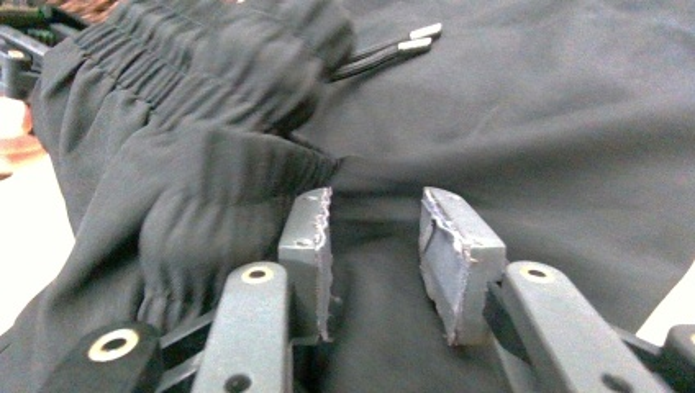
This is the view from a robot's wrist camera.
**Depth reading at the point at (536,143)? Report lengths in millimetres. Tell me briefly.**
Somewhere near 134 millimeters.

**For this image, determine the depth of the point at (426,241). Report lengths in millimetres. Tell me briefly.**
110 millimeters or so.

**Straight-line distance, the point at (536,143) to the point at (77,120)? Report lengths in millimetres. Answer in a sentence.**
I get 189 millimeters.

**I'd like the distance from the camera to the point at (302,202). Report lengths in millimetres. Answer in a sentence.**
I'd estimate 98 millimeters.

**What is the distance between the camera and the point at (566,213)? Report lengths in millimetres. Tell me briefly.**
120 millimeters, roughly.

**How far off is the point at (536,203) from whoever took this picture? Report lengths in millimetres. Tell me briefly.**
128 millimeters or so.

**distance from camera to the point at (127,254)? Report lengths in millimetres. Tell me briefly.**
Roughly 94 millimeters.

